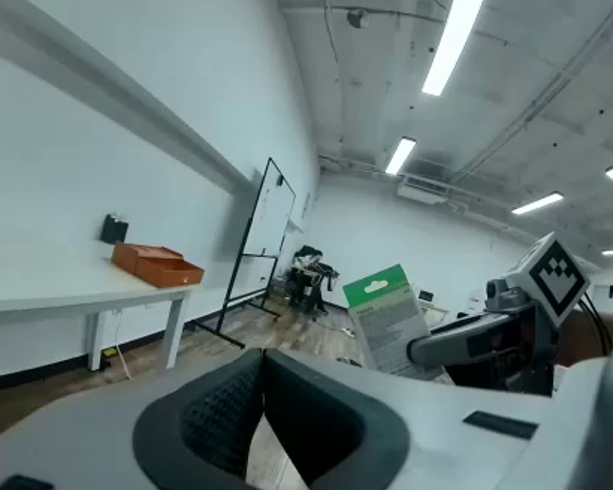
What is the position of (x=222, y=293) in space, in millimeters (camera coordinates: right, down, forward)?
(-1012, 601, 2573)

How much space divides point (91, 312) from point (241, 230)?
2.287m

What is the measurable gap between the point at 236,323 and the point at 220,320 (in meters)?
0.705

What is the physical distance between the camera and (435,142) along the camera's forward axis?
406.2 cm

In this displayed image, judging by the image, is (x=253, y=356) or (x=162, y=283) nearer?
(x=253, y=356)

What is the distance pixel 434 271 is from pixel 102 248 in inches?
261.64

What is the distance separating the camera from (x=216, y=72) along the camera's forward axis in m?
1.182

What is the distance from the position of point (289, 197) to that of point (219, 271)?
4.794 feet

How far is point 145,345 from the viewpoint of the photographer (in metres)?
1.402

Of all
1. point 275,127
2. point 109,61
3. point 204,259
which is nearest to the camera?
point 109,61

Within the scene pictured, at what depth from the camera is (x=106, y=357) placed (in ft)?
3.338

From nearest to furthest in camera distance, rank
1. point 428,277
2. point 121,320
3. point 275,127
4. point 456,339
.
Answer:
1. point 456,339
2. point 121,320
3. point 275,127
4. point 428,277

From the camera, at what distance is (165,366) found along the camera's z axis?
811mm

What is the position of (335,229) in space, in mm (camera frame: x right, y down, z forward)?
(774, -413, 6015)

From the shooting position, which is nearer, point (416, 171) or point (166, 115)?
point (166, 115)

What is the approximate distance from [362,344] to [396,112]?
4.320 meters

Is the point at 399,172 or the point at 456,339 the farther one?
the point at 399,172

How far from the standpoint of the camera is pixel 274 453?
1077mm

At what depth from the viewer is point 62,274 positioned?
1.256ft

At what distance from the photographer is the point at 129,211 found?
102.9 cm

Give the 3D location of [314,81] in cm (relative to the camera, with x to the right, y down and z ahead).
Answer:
(20.4, -240.5, 293.3)

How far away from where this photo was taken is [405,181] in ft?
17.632

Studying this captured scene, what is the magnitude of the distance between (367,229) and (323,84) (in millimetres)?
3842
